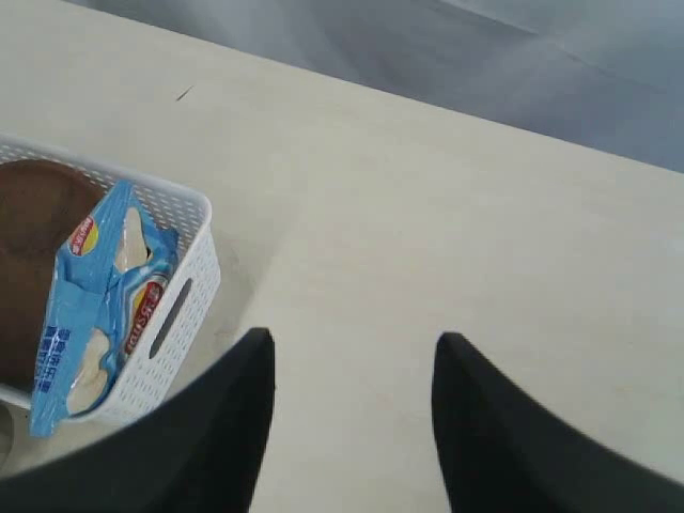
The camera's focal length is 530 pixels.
The front-to-back separation from point (373, 192) back to point (667, 93) is 25.7 cm.
Point (585, 63) is at a depth of 71.1 cm.
The depth of point (203, 117) is 48.4 cm.
From where the picture was taken, point (540, 151) is about 46.5 cm away.
The camera sees point (414, 184) at a depth of 44.8 cm.
